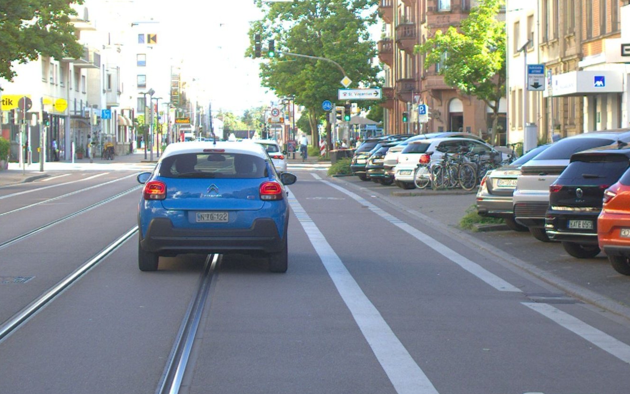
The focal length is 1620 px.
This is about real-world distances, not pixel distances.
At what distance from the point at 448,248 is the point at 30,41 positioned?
34101mm

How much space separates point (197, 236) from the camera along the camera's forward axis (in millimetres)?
17333

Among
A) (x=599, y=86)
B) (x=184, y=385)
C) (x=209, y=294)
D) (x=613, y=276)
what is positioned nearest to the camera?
(x=184, y=385)

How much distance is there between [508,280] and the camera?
60.1ft

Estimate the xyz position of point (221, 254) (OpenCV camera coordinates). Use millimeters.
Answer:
(-1009, 614, 17495)

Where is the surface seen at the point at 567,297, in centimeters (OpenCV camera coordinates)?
(258, 102, 1665)

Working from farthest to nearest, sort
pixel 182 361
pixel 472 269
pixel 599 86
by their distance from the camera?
pixel 599 86, pixel 472 269, pixel 182 361

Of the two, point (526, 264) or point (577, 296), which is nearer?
point (577, 296)

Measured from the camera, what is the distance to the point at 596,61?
59.2 metres

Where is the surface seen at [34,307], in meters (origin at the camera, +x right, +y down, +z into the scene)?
(-2.55, 1.00, 14.66)

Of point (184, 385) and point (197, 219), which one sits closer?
point (184, 385)

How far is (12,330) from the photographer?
508 inches

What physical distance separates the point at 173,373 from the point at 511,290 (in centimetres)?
728

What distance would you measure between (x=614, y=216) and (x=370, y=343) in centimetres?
610

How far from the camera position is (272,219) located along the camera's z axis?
57.2ft

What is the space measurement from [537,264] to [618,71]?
34.3 meters

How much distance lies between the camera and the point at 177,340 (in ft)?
40.2

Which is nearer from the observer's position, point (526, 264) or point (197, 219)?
point (197, 219)

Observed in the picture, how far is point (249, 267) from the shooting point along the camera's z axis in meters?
18.7

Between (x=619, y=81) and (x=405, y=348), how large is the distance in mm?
42856

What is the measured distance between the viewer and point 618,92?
56.2m

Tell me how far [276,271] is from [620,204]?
3.94 metres

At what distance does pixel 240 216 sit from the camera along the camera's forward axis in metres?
17.3
